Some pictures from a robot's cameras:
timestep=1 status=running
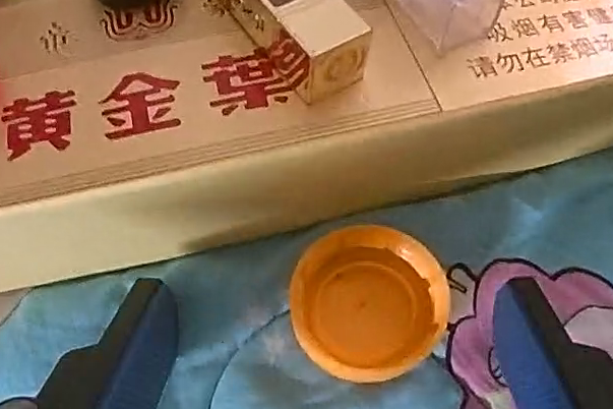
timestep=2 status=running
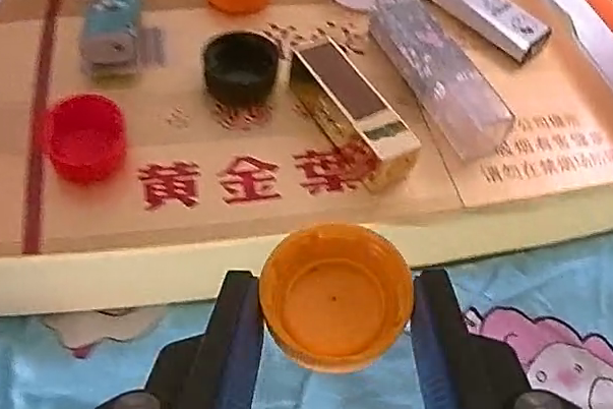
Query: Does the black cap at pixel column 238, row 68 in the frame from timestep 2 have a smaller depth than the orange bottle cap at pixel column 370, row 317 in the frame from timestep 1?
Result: no
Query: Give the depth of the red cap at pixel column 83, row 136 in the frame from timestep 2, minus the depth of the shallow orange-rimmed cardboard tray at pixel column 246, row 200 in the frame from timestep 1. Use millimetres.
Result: 95
